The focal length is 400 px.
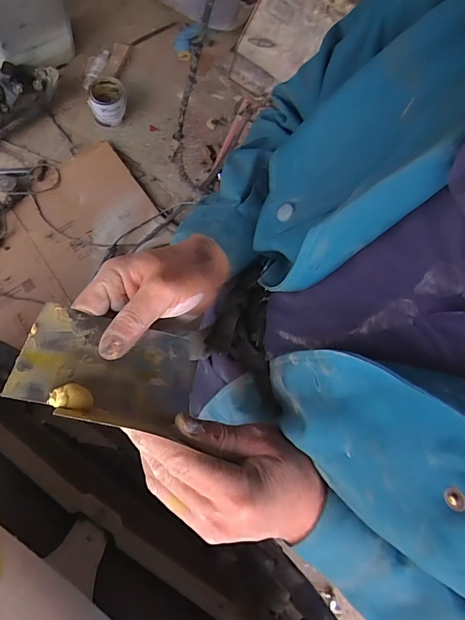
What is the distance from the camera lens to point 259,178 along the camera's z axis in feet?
1.287

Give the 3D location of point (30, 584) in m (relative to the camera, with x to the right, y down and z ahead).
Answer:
(-0.182, 0.238, 0.365)

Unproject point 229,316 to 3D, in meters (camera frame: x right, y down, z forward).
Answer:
(-0.007, 0.002, 0.399)

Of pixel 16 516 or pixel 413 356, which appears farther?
pixel 16 516

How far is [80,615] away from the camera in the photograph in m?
0.376

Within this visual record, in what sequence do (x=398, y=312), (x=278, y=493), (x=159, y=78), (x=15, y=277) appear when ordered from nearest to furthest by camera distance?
1. (x=398, y=312)
2. (x=278, y=493)
3. (x=15, y=277)
4. (x=159, y=78)

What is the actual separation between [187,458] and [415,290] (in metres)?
0.183

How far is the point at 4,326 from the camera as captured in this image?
1.407m

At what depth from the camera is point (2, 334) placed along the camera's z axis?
4.661 ft

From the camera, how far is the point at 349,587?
1.167 feet

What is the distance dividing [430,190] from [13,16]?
178.5cm

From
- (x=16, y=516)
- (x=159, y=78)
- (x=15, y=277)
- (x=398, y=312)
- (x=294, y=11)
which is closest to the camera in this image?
(x=398, y=312)

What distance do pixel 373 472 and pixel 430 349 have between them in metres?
0.084

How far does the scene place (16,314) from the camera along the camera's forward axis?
1.406 m

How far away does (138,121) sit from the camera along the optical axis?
166.1cm

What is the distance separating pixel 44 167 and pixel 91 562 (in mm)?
1452

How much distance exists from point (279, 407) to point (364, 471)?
4.84 inches

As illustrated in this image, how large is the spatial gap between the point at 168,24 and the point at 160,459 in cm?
218.8

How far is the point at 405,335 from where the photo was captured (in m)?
0.260

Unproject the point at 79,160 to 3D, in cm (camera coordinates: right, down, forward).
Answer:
(-65.9, -64.5, 154.5)

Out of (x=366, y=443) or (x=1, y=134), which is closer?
(x=366, y=443)

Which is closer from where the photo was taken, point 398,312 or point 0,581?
point 398,312

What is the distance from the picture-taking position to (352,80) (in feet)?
0.897
